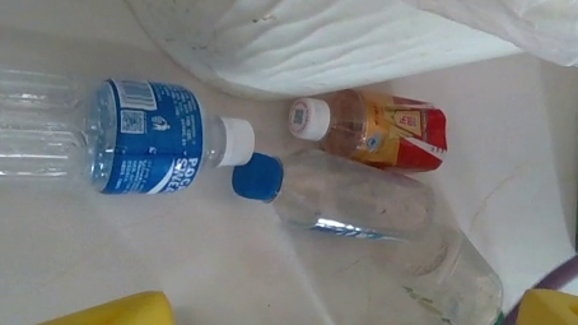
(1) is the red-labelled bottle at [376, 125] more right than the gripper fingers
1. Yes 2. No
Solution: 1. Yes
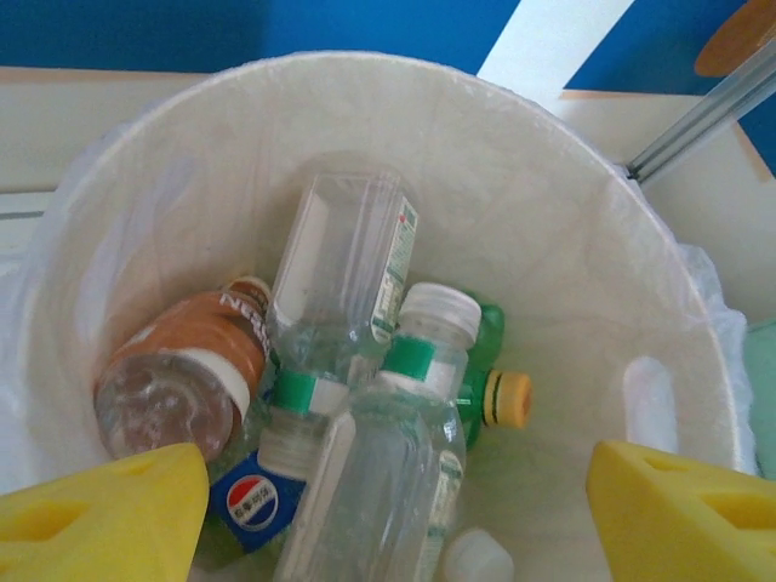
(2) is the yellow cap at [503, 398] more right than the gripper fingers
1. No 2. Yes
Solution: 2. Yes
